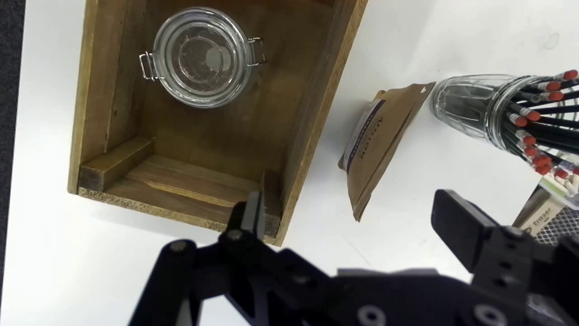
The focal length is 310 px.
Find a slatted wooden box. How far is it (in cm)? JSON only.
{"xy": [172, 160], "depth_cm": 43.2}
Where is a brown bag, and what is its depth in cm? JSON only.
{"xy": [389, 116], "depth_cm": 30.0}
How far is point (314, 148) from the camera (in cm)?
29.6
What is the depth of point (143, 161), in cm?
39.7
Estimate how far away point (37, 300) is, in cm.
50.1
